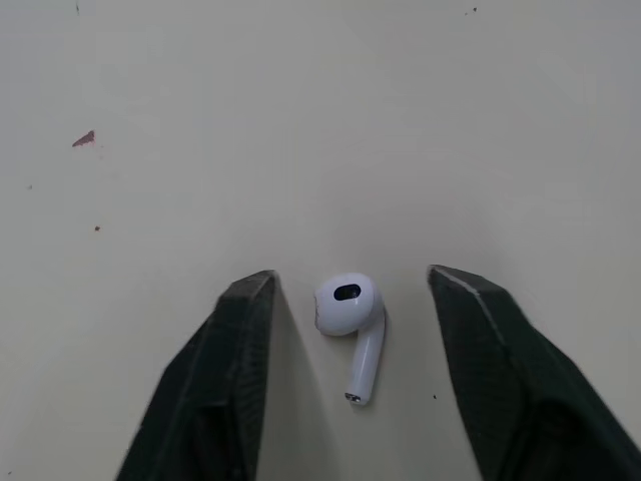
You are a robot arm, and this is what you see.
- the loose earbud at (350, 306) depth: 10.7 cm
- pixel (298, 286) depth: 11.3 cm
- pixel (245, 348) depth: 6.8 cm
- pixel (463, 385) depth: 7.9 cm
- pixel (401, 316) depth: 11.2 cm
- pixel (266, 368) depth: 9.0 cm
- range to pixel (369, 210): 12.2 cm
- viewer distance to pixel (331, 275): 11.4 cm
